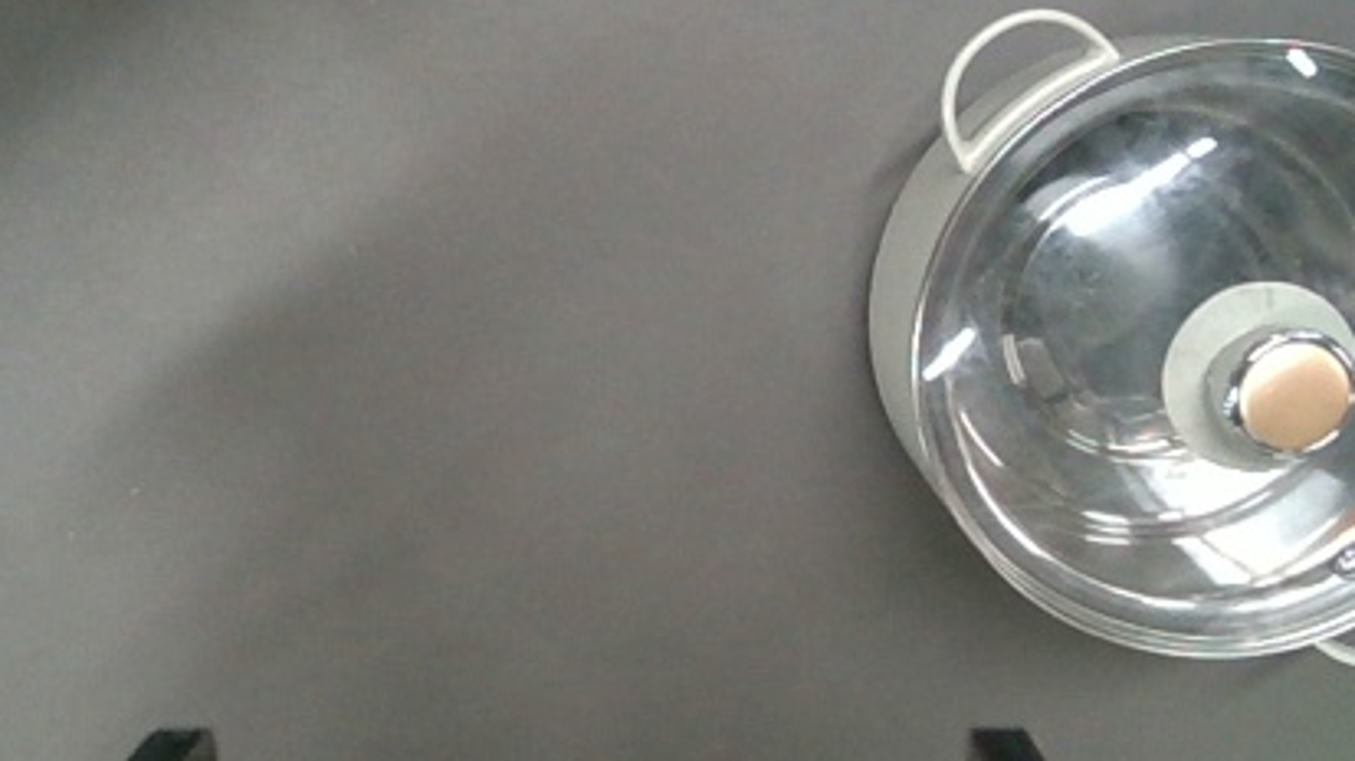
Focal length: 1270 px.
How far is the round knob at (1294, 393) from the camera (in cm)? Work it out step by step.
Actual size ≈ 3.9 cm
Edge pixels: (1228, 393), (1353, 393)
Size in the image = 1353 − 1228 = 125 px
Distance = focal length × actual size / size in the image = 1270 × 3.9 / 125 = 39.6 cm
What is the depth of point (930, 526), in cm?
63.1
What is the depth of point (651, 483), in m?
0.633
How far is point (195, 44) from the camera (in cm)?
60.5
